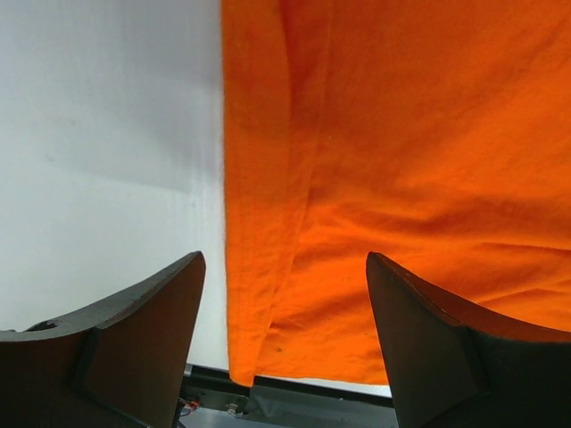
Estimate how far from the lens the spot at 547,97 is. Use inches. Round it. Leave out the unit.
5
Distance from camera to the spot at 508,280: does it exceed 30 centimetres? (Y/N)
N
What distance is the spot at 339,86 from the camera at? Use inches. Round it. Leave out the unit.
5
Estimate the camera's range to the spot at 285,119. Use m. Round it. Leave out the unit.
0.14
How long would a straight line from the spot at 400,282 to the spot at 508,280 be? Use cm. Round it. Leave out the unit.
12
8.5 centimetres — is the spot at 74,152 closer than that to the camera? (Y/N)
N
